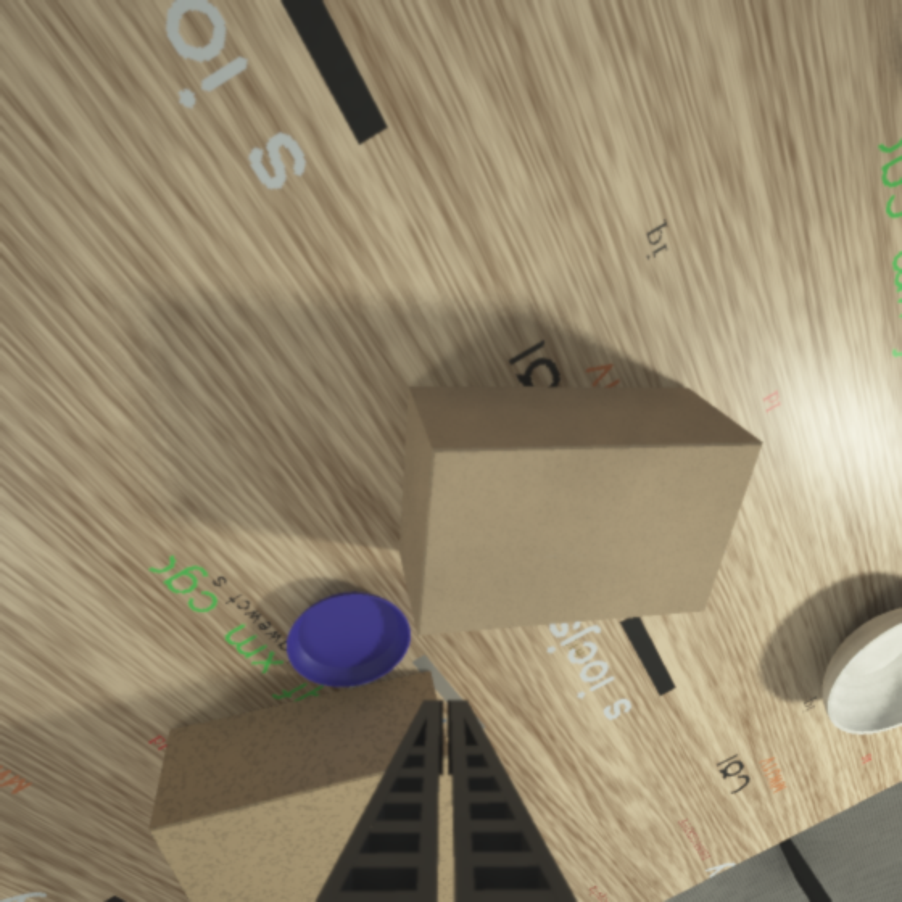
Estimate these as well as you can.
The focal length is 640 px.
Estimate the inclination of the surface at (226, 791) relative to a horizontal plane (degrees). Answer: 90 deg
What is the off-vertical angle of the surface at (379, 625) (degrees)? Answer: 90 deg
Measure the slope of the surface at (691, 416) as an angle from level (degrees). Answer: 90 deg
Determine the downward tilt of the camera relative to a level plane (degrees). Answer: 59 deg
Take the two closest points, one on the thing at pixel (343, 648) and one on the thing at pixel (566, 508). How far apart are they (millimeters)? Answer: 20 millimetres
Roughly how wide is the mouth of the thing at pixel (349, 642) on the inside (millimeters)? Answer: 54 millimetres
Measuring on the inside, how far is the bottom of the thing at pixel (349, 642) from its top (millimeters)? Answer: 7 millimetres
